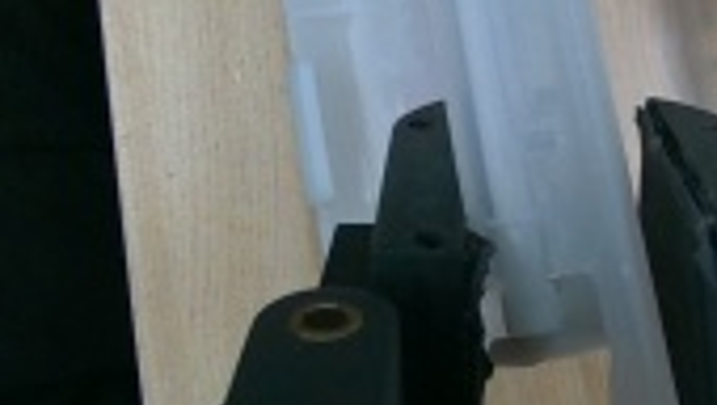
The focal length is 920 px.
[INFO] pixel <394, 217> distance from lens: 7.9 centimeters
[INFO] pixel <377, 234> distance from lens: 7.7 centimeters
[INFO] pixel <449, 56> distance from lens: 8.0 centimeters
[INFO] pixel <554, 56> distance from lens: 7.5 centimeters
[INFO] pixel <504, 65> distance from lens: 7.6 centimeters
